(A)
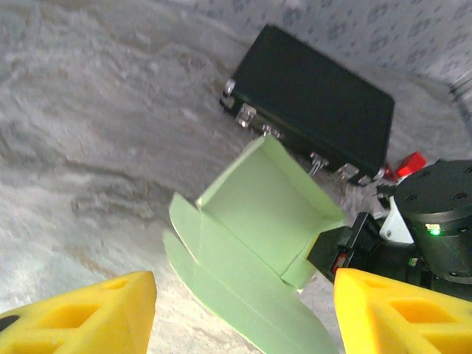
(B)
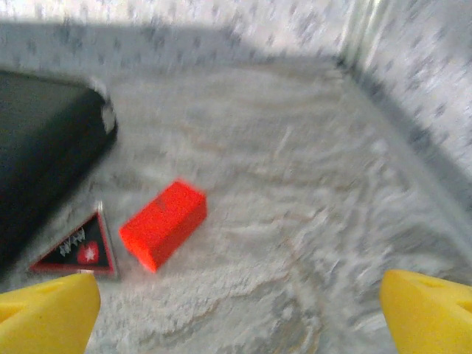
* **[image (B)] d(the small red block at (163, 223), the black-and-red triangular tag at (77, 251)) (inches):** 2.7
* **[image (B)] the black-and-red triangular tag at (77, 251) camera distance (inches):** 8.1
